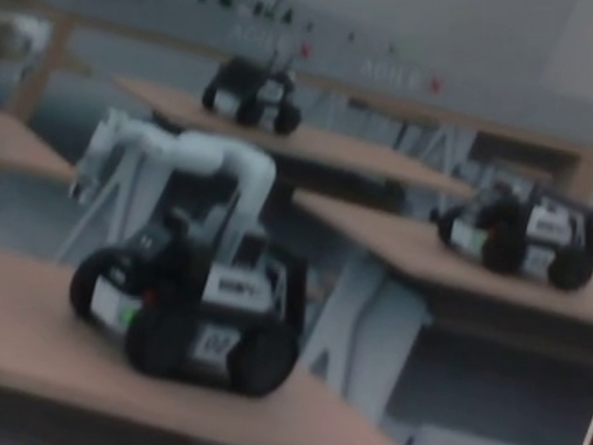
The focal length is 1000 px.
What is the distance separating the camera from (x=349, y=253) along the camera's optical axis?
0.24 meters

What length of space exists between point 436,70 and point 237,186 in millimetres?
59

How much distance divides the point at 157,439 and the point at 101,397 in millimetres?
20

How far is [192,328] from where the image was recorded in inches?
9.79

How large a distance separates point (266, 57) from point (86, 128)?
0.182 feet

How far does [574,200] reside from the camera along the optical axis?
0.23 metres

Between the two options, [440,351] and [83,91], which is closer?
[440,351]

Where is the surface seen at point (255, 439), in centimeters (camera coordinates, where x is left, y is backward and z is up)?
(1.0, -23.5, -5.1)

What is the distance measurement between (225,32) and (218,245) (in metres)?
0.06

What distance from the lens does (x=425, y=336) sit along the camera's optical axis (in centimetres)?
23.0

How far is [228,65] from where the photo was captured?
10.72 inches

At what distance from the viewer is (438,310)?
23.1cm

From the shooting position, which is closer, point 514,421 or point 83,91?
point 514,421

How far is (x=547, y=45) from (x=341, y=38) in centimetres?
5.3

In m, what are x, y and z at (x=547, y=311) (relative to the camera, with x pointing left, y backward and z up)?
(-0.056, -0.223, -0.020)

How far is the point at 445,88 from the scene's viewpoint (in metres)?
0.25

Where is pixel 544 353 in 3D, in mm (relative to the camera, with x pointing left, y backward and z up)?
(-54, -220, -29)

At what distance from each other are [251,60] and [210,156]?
0.03 metres

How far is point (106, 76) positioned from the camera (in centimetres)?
28.5

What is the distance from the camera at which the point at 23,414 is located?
0.26 meters
